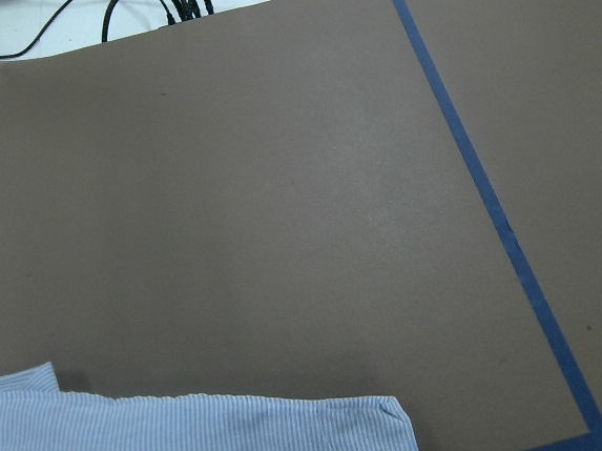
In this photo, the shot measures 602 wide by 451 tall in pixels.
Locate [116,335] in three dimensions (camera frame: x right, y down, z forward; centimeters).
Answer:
(-11.9, 7.1, 31.6)

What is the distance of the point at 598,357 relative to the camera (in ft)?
0.914

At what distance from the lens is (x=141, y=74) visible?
1.366ft

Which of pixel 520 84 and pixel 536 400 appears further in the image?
pixel 520 84

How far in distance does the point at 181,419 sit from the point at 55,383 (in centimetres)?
8.6

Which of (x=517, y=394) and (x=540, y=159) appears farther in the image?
(x=540, y=159)

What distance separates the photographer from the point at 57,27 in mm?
616

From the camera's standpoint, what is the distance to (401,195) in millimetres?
338

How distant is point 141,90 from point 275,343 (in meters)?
0.245

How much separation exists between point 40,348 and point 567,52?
17.33 inches

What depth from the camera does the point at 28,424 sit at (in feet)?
0.966

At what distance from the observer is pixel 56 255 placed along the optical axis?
1.136 ft

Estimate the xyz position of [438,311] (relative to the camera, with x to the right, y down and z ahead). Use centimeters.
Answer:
(8.5, 5.3, 30.0)

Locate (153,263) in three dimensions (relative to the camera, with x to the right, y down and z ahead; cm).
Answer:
(-10.1, 2.6, 33.6)

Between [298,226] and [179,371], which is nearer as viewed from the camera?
[179,371]

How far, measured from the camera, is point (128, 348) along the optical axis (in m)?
0.312

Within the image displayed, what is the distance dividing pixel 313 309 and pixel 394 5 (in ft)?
0.914

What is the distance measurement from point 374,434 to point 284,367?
64mm

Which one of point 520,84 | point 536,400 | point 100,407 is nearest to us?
point 536,400

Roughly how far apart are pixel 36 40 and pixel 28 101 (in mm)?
252

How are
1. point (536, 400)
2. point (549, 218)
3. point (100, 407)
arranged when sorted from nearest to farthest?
point (536, 400), point (100, 407), point (549, 218)

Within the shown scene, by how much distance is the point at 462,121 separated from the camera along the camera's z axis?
360mm

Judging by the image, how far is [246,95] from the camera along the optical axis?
1.292 feet
